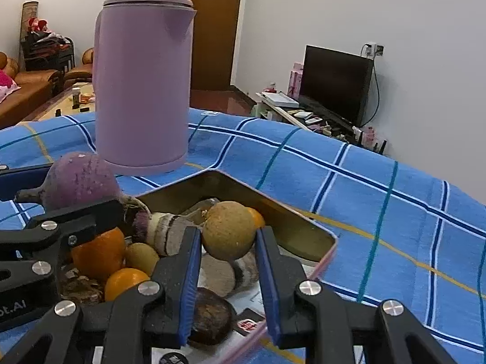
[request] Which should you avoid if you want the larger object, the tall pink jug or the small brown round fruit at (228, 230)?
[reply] The small brown round fruit
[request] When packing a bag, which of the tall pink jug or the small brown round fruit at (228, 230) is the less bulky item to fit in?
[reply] The small brown round fruit
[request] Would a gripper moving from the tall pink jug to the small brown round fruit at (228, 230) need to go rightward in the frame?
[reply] Yes
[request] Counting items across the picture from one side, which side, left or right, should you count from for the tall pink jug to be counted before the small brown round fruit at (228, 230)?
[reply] Left
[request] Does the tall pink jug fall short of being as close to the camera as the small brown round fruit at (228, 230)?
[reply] Yes
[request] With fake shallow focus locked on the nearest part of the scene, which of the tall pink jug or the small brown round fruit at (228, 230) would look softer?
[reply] The tall pink jug
